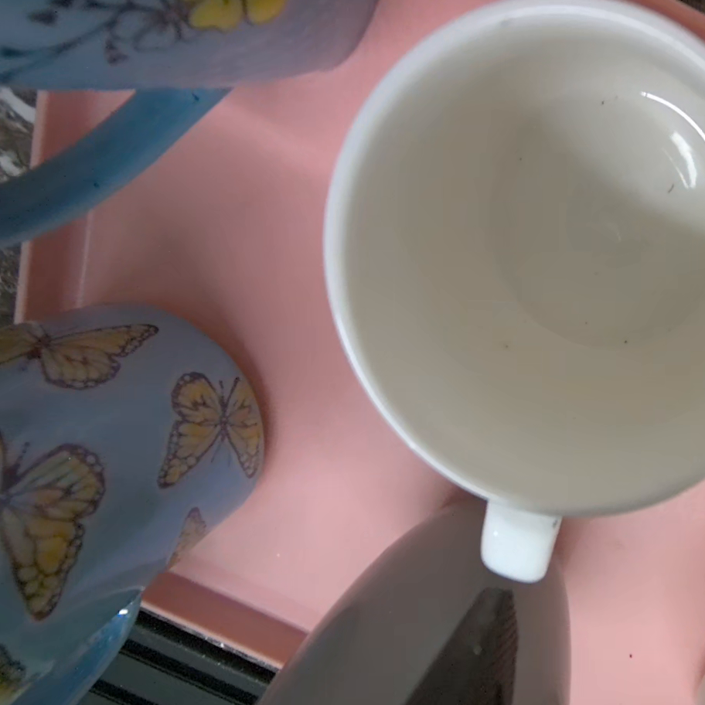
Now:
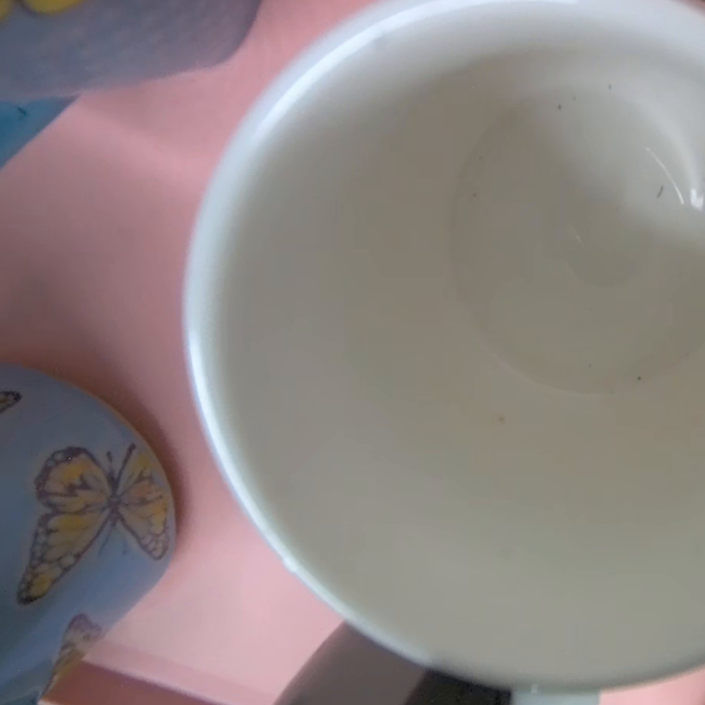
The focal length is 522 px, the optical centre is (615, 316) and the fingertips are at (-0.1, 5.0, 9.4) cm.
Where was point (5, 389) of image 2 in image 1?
[147, 323]
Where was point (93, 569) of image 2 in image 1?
[207, 472]
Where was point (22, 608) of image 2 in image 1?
[159, 491]
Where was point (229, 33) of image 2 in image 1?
[347, 43]
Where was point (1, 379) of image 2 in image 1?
[144, 315]
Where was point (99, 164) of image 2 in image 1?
[234, 145]
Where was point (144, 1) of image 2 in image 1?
[307, 17]
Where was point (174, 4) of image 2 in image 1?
[323, 19]
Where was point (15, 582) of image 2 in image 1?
[157, 469]
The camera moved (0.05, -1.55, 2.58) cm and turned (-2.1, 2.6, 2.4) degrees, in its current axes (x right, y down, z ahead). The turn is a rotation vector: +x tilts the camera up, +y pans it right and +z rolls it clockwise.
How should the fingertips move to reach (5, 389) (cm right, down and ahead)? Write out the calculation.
In image 1: (147, 323)
Lens distortion: small
Corrected for the turn = (147, 323) rotated by (2.1, -2.6, -2.4) degrees = (103, 325)
Shift in x = 103 - 5 = 98 px
Pixels from centre = 103 - 615 = -512 px
Depth = (focal length * move right - pixels from centre * move ahead) / shift = (522 * 0.05 - (-512) * 2.58) / 98 = (26.1 - (-1320.96)) / 98 = 1347.06 / 98 = 13.7 cm
Right of the camera = (x - centre x) * depth / focal length = (5 - 615) * 13.7 / 522 = -16.0 cm
Down from the camera = (y - centre y) * depth / focal length = (389 - 316) * 13.7 / 522 = 1.9 cm
Offset = (right, down, depth) - fingertips = (-16.0, 1.9, 13.7) - (-0.1, 5.0, 9.4) = (-15.9, -3.1, 4.3) cm
Would the fingertips close on that exact spot? no
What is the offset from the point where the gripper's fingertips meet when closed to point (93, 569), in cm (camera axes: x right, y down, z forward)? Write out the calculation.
In image 1: (207, 472)
Lens distortion: small
Corrected for the turn = (207, 472) rotated by (2.1, -2.6, -2.4) degrees = (179, 475)
Shift in y = 475 - 569 = -94 px
Pixels from centre = 475 - 316 = 159 px
Depth = (focal length * move down - pixels from centre * move ahead) / shift = (522 * (-1.55) - 159 * 2.58) / (-94) = (-809.1 - 410.22) / (-94) = -1219.32 / (-94) = 13.0 cm
Right of the camera ≈ -13.1 cm
Down from the camera ≈ 5.9 cm
Offset = (right, down, depth) - fingertips = (-13.1, 5.9, 13.0) - (-0.1, 5.0, 9.4) = (-13.0, 0.9, 3.6) cm
Would the fingertips close on that exact spot? no
